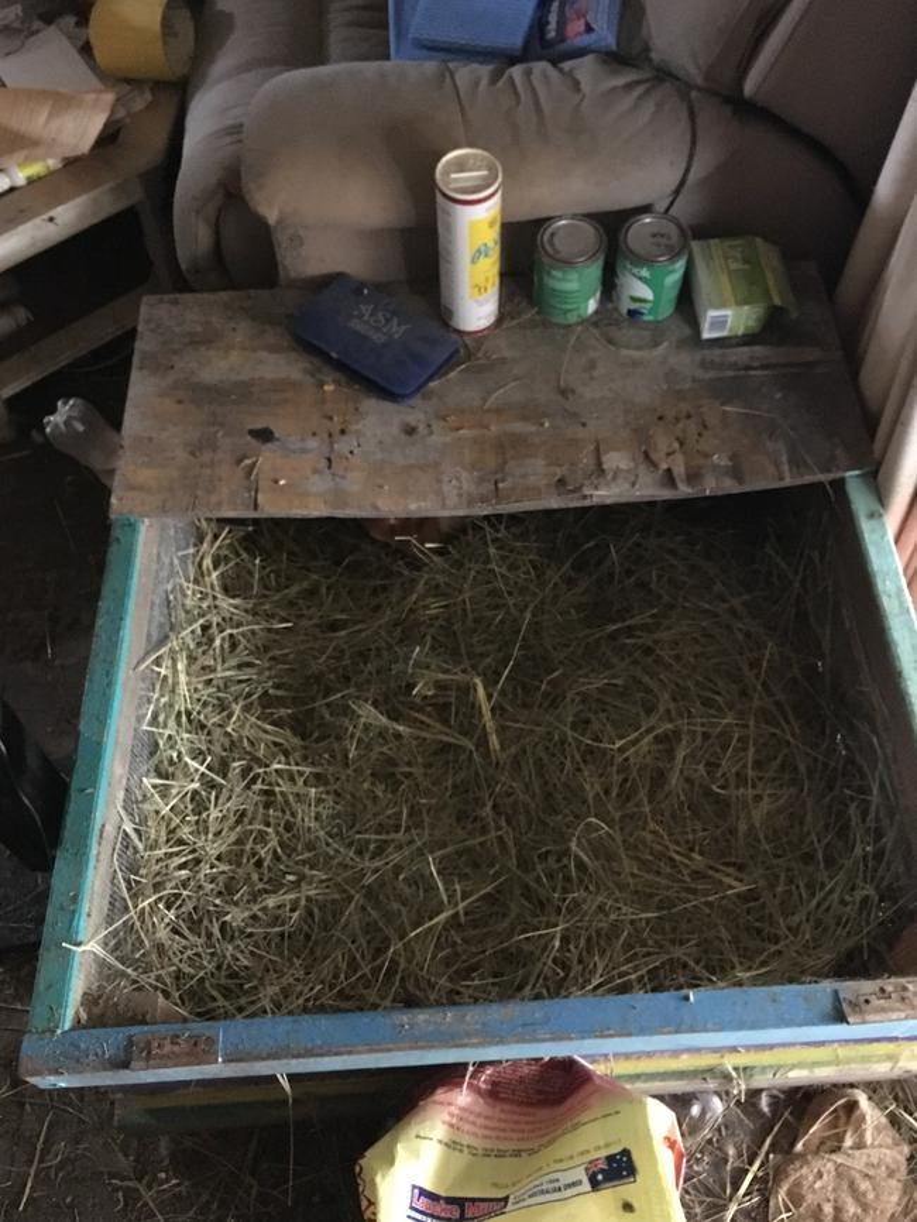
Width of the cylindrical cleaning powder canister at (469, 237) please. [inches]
2.4 in
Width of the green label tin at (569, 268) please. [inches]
2.8 in
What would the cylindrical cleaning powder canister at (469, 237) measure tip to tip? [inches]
7.3 in
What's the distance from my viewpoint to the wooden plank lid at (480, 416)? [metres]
1.855 m
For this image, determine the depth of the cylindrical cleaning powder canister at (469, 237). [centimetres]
178.6 cm
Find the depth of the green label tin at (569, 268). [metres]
1.837 m
